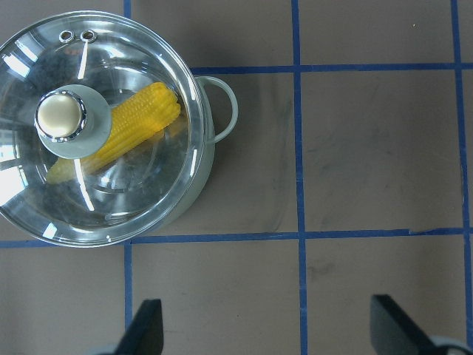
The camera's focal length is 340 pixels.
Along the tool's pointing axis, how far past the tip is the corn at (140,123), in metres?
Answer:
0.241 m.
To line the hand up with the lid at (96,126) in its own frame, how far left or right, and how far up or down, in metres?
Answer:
Left 0.141 m, up 0.091 m.
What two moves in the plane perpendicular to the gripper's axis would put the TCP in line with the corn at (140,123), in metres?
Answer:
Left 0.124 m, up 0.099 m.
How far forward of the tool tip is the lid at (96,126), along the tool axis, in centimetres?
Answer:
16.0 cm.
